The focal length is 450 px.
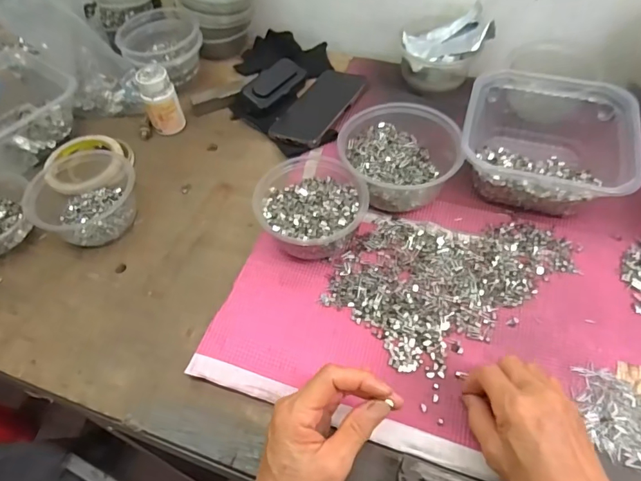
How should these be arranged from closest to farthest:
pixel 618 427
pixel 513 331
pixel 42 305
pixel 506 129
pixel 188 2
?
pixel 618 427 → pixel 513 331 → pixel 42 305 → pixel 506 129 → pixel 188 2

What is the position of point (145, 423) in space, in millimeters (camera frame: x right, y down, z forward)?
(-157, 164, 408)

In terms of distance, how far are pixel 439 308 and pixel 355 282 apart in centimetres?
8.6

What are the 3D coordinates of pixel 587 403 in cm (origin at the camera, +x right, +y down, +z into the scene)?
(22.7, 13.9, 38.6)

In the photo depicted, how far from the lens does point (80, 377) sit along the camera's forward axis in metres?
0.431

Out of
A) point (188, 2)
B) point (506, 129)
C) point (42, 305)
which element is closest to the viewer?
point (42, 305)

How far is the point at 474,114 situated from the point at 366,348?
0.938 ft

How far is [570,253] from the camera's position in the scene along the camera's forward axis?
47.6 cm

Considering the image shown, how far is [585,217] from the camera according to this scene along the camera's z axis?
0.505 m

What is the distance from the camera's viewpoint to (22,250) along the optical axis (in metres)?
0.516

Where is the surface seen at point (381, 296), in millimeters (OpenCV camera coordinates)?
(60, 55, 450)

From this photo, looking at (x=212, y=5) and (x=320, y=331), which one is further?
(x=212, y=5)

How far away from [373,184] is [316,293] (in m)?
0.133

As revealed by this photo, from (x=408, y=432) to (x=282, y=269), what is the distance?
197 mm

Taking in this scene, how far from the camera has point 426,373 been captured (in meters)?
0.409

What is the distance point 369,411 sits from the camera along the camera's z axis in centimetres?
33.0

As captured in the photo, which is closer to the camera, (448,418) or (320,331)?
(448,418)

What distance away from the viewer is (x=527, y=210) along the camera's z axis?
0.510m

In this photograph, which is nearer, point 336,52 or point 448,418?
point 448,418

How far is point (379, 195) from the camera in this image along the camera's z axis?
0.492 meters

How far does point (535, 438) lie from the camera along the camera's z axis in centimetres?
30.2

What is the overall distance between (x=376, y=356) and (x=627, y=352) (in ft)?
0.743

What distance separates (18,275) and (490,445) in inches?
19.71
